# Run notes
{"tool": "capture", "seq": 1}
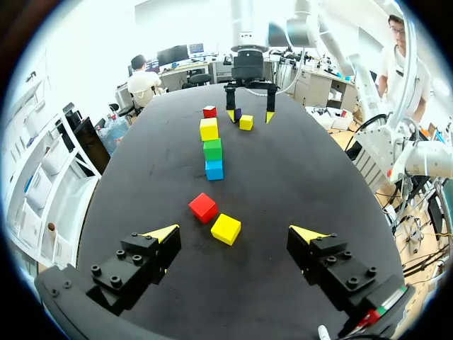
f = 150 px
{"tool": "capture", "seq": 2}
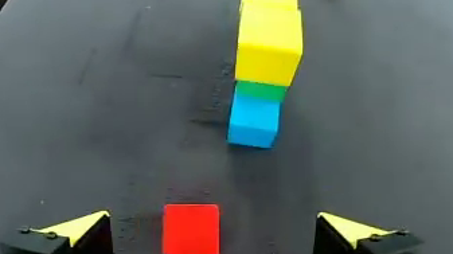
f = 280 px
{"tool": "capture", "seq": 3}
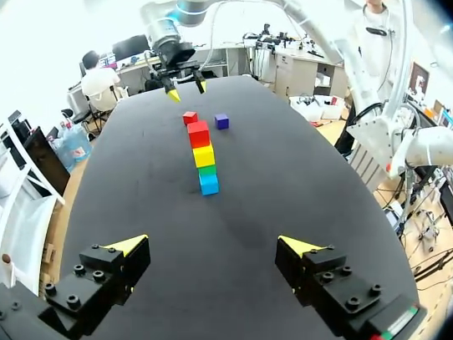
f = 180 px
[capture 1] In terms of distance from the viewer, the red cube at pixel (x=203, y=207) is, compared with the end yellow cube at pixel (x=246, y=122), closer.
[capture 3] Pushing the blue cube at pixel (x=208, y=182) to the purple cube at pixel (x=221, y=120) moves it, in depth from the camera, farther
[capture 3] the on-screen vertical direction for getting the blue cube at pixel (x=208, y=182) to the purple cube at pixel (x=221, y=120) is up
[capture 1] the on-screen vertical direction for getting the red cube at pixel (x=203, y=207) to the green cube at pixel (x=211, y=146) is up
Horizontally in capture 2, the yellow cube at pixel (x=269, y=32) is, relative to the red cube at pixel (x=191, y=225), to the right.
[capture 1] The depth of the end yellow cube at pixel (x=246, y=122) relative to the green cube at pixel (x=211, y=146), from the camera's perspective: farther.
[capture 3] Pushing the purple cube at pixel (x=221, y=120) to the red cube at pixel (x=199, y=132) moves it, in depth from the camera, closer
